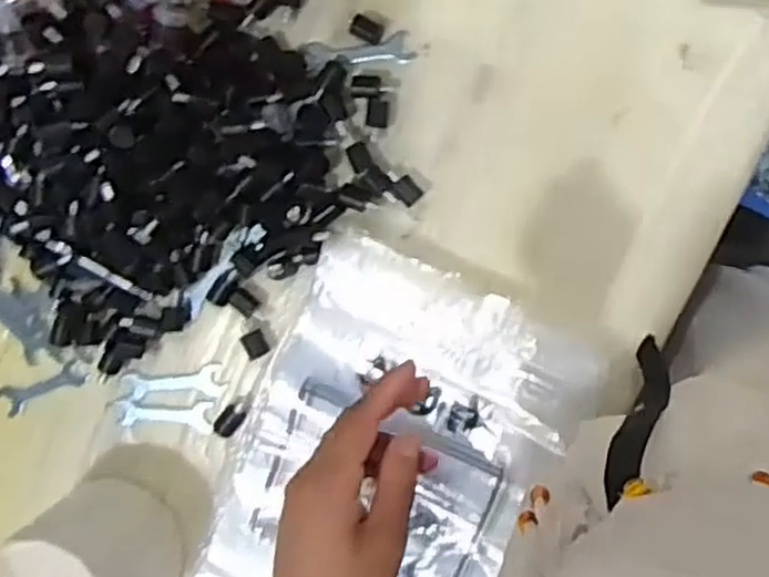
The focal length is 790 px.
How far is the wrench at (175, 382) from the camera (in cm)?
69.3
